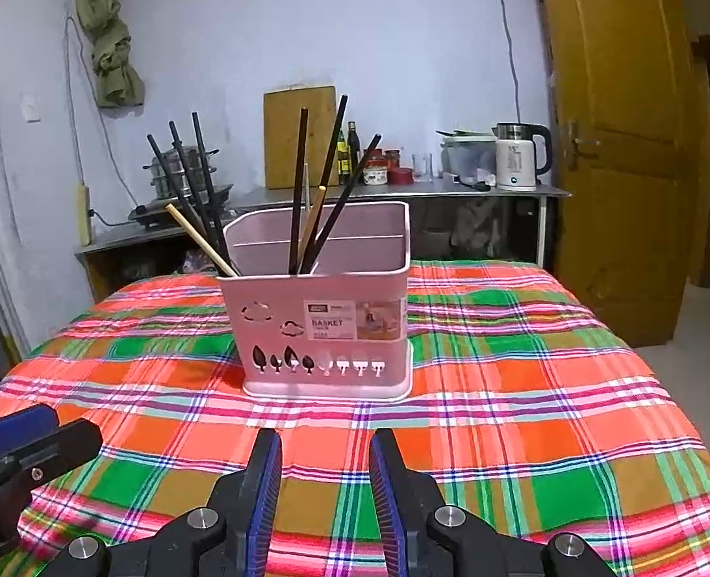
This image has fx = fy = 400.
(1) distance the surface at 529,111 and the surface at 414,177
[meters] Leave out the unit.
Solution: 0.65
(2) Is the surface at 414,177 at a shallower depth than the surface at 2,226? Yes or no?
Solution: No
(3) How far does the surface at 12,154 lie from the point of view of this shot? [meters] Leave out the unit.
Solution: 0.92
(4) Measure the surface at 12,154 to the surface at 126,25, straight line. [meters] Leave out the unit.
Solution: 0.93
